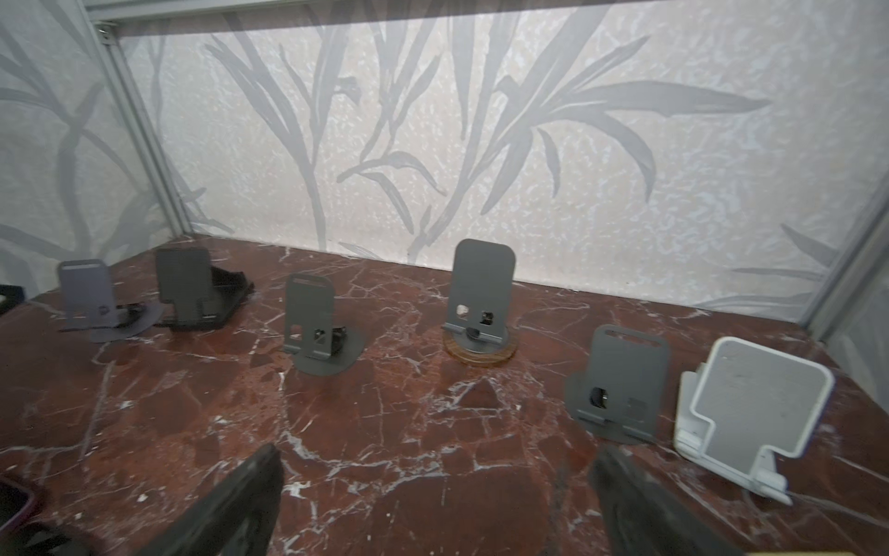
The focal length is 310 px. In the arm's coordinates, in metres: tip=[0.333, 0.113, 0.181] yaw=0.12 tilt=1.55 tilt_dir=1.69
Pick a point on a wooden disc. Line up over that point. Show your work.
Wooden disc: pixel (483, 360)
Going straight down, the gripper lands: below the image
Error right in the image ≈ 0.057 m
Error up in the image ≈ 0.221 m
Image right, in the arm's axes = (cos(yaw), sin(yaw)) = (cos(0.12), sin(0.12)) = (0.993, 0.120)
Image up, in the arm's axes = (-sin(yaw), cos(yaw)) = (-0.120, 0.993)
Move = error right · image right + error up · image up = 0.057 · (0.993, 0.120) + 0.221 · (-0.120, 0.993) = (0.030, 0.226) m
Target = tip + move = (0.333, 0.113) + (0.030, 0.226) = (0.363, 0.339) m
Distance to move = √(0.030² + 0.226²) = 0.228 m
Lined up already (within 0.02 m)? 0.228 ≥ 0.02, so no
